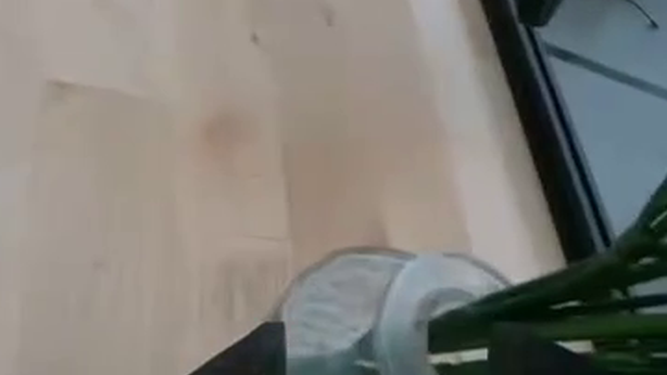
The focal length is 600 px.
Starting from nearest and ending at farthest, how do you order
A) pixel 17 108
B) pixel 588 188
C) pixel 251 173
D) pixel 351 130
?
pixel 17 108 < pixel 251 173 < pixel 351 130 < pixel 588 188

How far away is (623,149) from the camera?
220.5cm

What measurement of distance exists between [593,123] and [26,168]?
89.20 inches

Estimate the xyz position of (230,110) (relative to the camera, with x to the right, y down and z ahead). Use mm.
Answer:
(-44, -32, 256)

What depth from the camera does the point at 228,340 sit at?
0.201 metres

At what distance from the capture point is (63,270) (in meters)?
0.186

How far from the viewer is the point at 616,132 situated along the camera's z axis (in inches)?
88.47

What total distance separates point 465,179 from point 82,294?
19.5 centimetres

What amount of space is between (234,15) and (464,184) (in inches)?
5.46

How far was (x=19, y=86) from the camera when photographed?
0.702 feet

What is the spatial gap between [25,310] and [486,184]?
0.736 feet

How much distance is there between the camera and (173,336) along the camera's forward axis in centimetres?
19.1

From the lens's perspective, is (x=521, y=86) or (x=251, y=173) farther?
(x=521, y=86)

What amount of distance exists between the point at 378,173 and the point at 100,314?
14.1cm

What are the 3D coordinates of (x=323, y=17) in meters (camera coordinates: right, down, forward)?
(-0.005, -0.088, 0.321)

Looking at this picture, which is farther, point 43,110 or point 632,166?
point 632,166

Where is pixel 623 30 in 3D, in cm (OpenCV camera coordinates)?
(128.9, -69.0, 272.8)

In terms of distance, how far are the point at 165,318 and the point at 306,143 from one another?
4.14 inches

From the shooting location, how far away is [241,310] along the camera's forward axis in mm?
209

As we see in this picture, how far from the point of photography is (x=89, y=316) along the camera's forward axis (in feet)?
0.599

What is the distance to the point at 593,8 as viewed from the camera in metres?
2.704

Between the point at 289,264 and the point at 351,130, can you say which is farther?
the point at 351,130

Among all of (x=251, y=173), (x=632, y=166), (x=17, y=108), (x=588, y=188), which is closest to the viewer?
(x=17, y=108)
